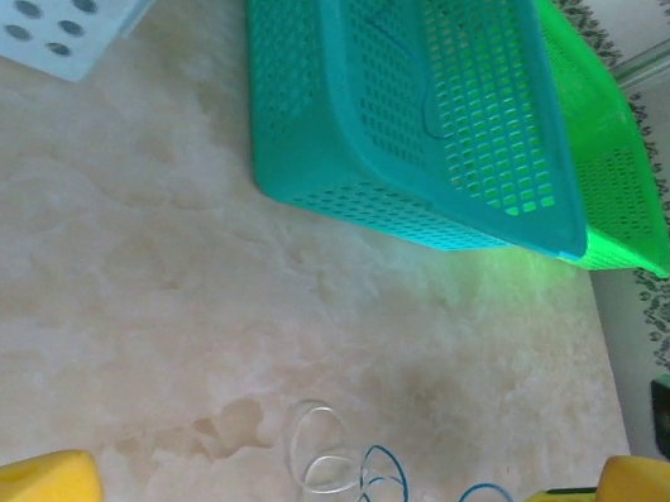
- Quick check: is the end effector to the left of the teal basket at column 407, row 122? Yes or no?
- Yes.
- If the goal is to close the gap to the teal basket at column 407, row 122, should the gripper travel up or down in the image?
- Up.
